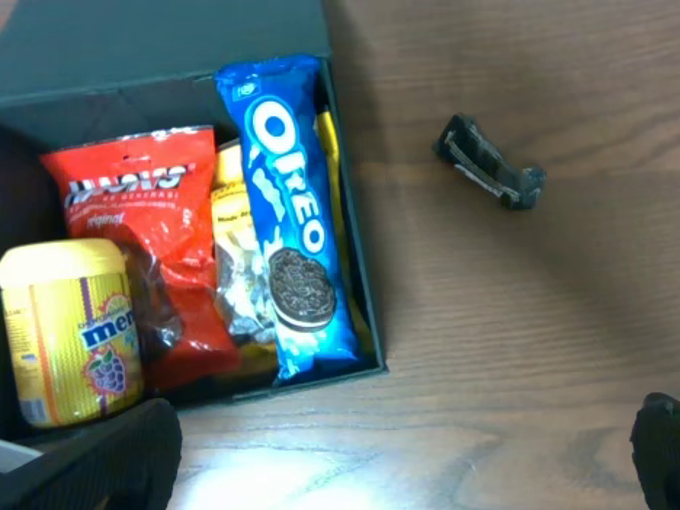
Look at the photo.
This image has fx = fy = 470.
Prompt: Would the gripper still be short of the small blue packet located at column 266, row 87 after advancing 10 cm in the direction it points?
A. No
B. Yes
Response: B

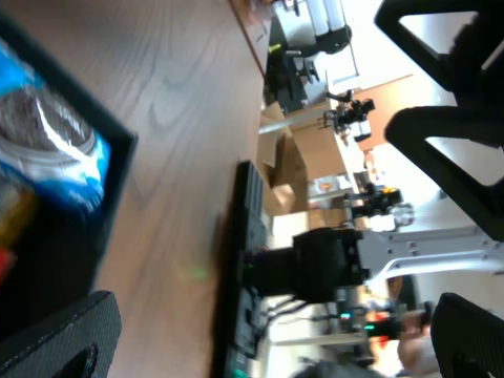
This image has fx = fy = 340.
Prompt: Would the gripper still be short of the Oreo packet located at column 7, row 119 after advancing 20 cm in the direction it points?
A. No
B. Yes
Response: A

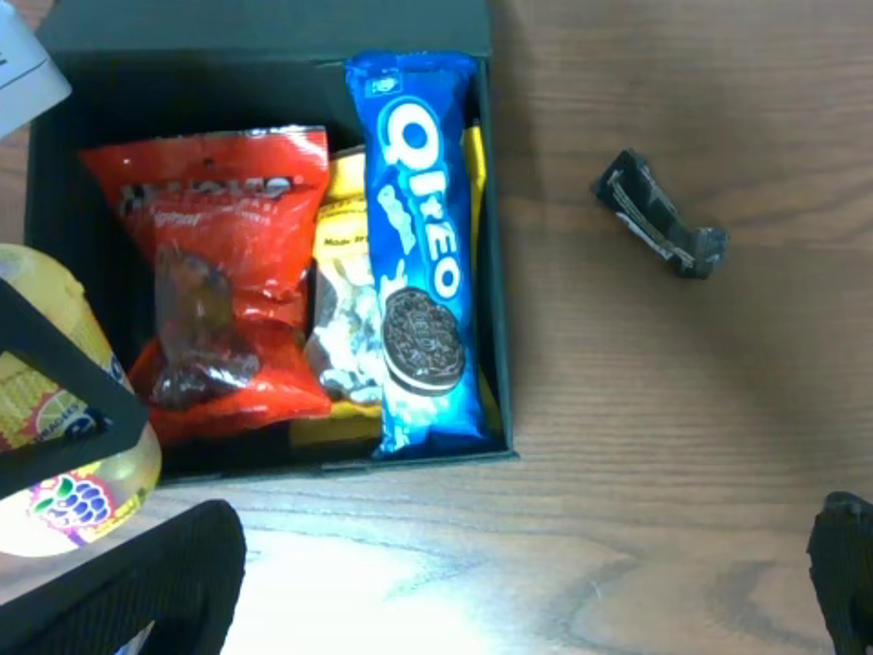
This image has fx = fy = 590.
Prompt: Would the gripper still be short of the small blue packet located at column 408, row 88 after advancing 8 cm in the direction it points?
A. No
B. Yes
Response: B

